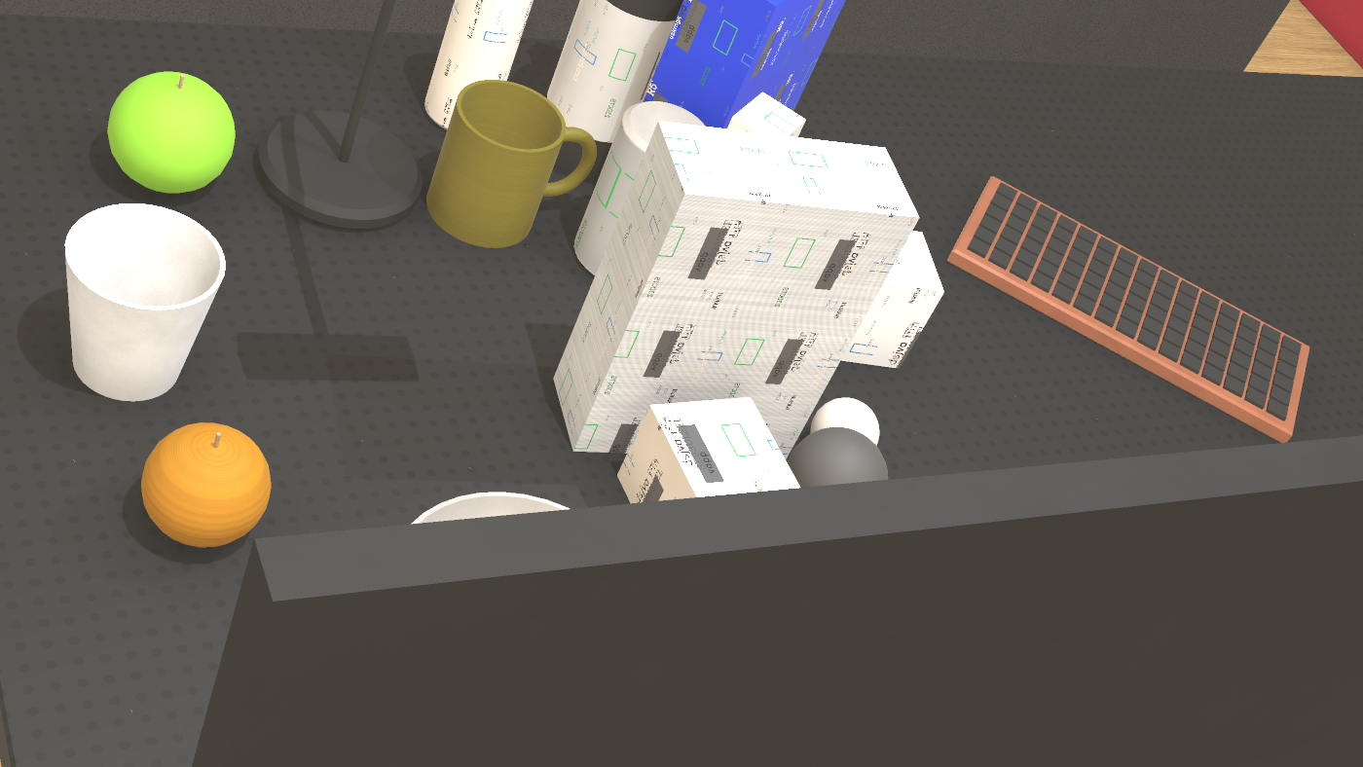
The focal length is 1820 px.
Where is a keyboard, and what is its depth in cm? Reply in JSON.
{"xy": [1134, 308], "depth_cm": 146.5}
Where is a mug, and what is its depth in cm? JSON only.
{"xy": [497, 176], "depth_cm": 123.2}
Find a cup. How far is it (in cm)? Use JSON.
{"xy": [143, 274], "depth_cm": 108.6}
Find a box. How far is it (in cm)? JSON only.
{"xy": [731, 279], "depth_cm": 108.1}
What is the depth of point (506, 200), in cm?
124.8
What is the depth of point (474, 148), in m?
1.223
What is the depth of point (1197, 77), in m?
1.824
